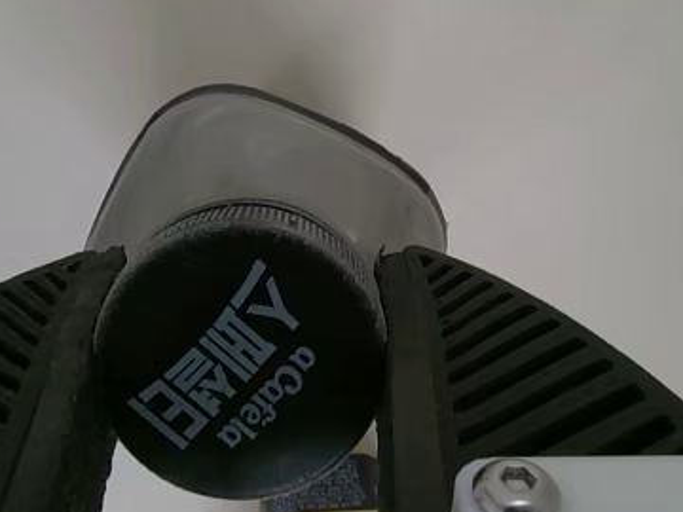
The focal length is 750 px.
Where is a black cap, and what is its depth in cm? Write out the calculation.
Pixel: (238, 353)
Endpoints: (239, 203), (239, 497)
Span in pixels = 497 - 203 = 294 px
True span ≈ 3.8 cm
Distance = focal length × true span / span in pixels = 750 × 3.8 / 294 = 9.7 cm
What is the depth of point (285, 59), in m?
0.254
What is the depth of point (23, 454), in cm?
7.5
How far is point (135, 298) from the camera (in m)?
0.091
